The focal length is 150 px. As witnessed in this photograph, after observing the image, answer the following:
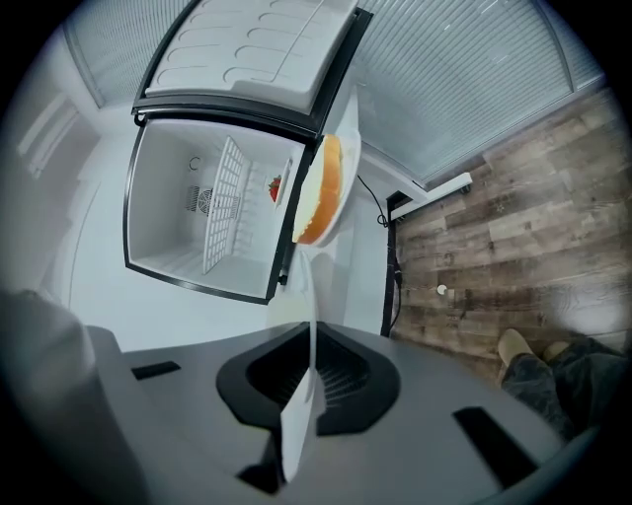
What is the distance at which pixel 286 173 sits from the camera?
31.9 cm

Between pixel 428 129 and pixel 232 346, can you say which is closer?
pixel 232 346

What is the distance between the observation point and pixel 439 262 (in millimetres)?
658

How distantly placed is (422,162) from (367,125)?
395mm

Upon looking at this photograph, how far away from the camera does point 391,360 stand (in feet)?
0.183

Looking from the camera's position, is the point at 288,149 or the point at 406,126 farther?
the point at 406,126

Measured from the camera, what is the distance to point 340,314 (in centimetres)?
13.1

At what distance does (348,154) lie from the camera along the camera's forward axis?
0.446 feet

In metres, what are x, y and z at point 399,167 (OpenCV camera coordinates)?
(0.497, -0.497, 0.755)

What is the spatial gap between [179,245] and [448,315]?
1195mm

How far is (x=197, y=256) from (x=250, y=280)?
210 mm

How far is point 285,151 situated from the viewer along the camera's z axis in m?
0.323

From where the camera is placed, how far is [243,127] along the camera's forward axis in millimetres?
244

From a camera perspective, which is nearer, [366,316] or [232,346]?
[232,346]

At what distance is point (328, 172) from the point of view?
0.458ft

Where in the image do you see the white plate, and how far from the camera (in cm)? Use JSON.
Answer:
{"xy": [347, 184], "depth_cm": 12.3}

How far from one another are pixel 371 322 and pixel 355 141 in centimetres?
97.3

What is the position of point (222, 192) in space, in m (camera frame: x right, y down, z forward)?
(-0.249, -0.154, 0.346)
